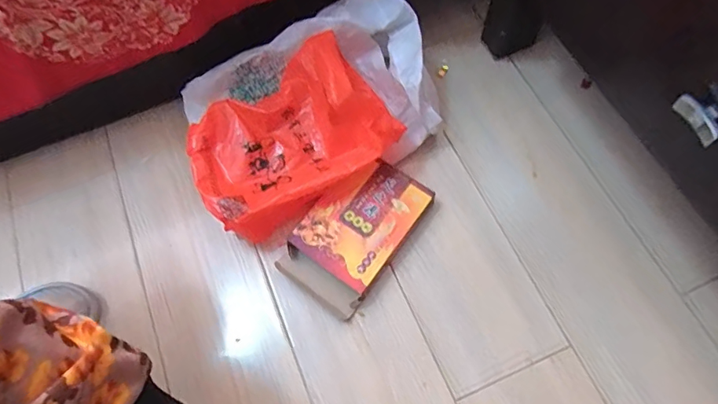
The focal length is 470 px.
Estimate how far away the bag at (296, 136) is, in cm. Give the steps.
Edge pixels: (201, 200), (364, 79)
Physical size ≈ 22.1 cm
Size in the image = √((364 - 201)² + (200 - 79)²) = 203 px
Distance = focal length × physical size / size in the image = 470 × 22.1 / 203 = 51.2 cm
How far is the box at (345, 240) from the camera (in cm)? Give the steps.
Edge pixels: (396, 168), (309, 290)
Physical size ≈ 16.5 cm
Size in the image = √((396 - 309)² + (290 - 168)²) = 150 px
Distance = focal length × physical size / size in the image = 470 × 16.5 / 150 = 51.7 cm
